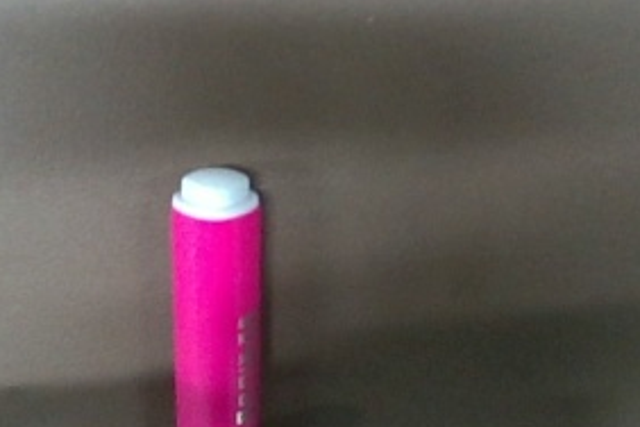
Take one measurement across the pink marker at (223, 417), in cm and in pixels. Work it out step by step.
Physical size: about 1.6 cm
Edge pixels: (175, 417), (262, 417)
Size in pixels = 262 - 175 = 87 px
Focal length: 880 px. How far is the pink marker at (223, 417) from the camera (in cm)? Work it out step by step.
Distance from the camera = focal length * physical size / size in pixels = 880 * 1.6 / 87 = 16.2 cm
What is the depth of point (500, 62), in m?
0.154
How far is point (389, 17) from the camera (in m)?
0.152
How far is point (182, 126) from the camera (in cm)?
15.4
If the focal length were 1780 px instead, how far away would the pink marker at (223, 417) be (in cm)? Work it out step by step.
Distance from the camera = focal length * physical size / size in pixels = 1780 * 1.6 / 87 = 32.7 cm
